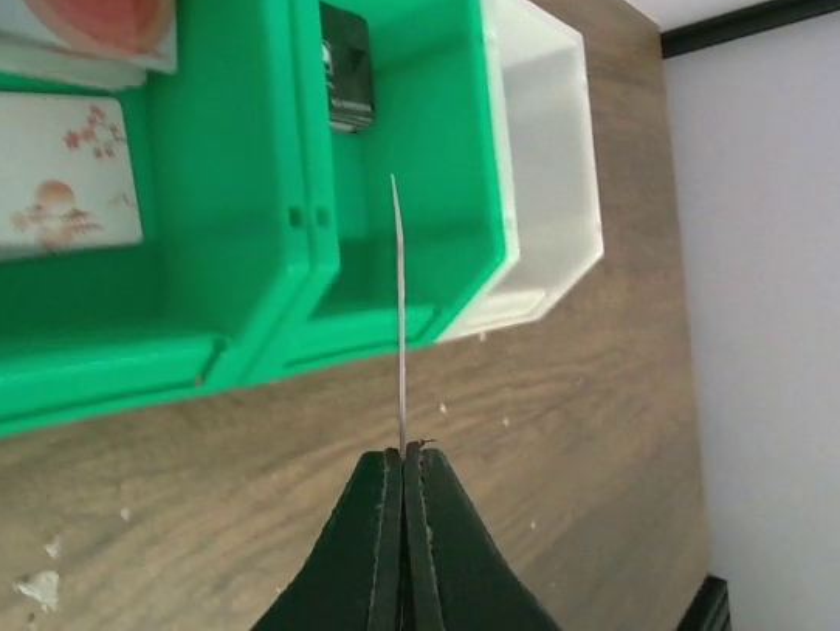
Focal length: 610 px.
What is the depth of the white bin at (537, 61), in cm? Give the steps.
Real span ≈ 18.4 cm
Edges: (519, 323), (551, 18)
Span in the image = sqrt((551 - 519)^2 + (323 - 18)^2) = 307 px
Distance = focal length * real span / span in the image = 610 * 18.4 / 307 = 36.6 cm
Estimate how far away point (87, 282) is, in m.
0.216
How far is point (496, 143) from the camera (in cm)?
29.0
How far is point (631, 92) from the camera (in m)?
0.682
